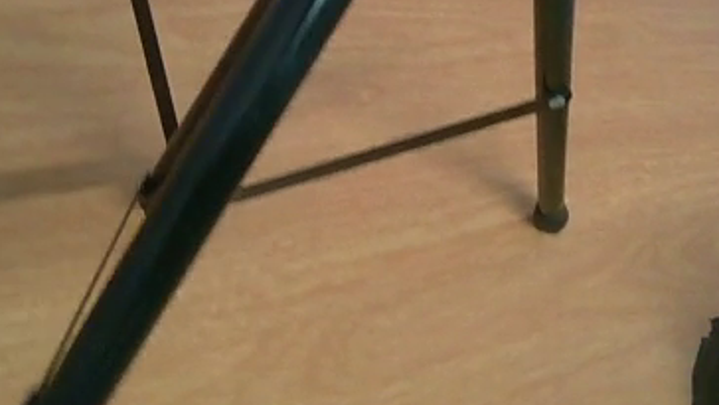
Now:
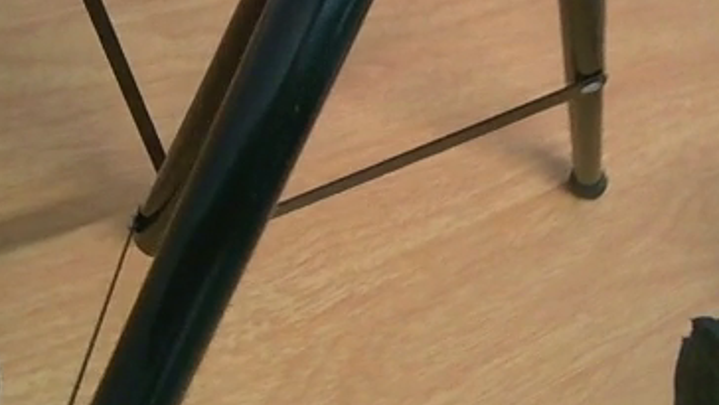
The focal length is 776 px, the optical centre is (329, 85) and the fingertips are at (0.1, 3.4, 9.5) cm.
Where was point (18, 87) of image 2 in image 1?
[49, 60]
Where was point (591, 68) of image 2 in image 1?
[558, 82]
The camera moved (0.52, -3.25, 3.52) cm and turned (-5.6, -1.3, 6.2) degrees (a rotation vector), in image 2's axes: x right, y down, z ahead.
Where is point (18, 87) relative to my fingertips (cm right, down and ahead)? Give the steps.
Match in image 1: (49, 60)
Lens distortion: small
Without the rotation = (49, 60) rotated by (5.6, 1.3, -6.2) degrees = (62, 14)
Disparity in y = 14 - 87 = -73 px
Pixels from centre = 14 - 85 = -71 px
Depth = (focal length · move down - pixels from centre · move ahead) / disparity = (776 · (-3.25) - (-71) · 3.52) / (-73) = (-2522 - (-249.92)) / (-73) = -2272.08 / (-73) = 31.1 cm
Right of the camera = (x - centre x) · depth / focal length = (18 - 329) · 31.1 / 776 = -12.5 cm
Down from the camera = (y - centre y) · depth / focal length = (87 - 85) · 31.1 / 776 = 0.1 cm
From the fingertips = (right, down, depth) - fingertips = (-12.5, 0.1, 31.1) - (0.1, 3.4, 9.5) = (-12.6, -3.3, 21.6) cm
Is that point where the fingertips would close? no
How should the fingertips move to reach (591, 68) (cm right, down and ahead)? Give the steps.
Match in image 1: (558, 82)
Lens distortion: small
Without the rotation = (558, 82) rotated by (5.6, 1.3, -6.2) degrees = (573, -20)
Disparity in y = -20 - 68 = -88 px
Pixels from centre = -20 - 85 = -105 px
Depth = (focal length · move down - pixels from centre · move ahead) / disparity = (776 · (-3.25) - (-105) · 3.52) / (-88) = (-2522 - (-369.6)) / (-88) = -2152.4 / (-88) = 24.5 cm
Right of the camera = (x - centre x) · depth / focal length = (591 - 329) · 24.5 / 776 = 8.3 cm
Down from the camera = (y - centre y) · depth / focal length = (68 - 85) · 24.5 / 776 = -0.5 cm
From the fingertips = (right, down, depth) - fingertips = (8.3, -0.5, 24.5) - (0.1, 3.4, 9.5) = (8.2, -3.9, 15.0) cm
Is that point where the fingertips would close? no
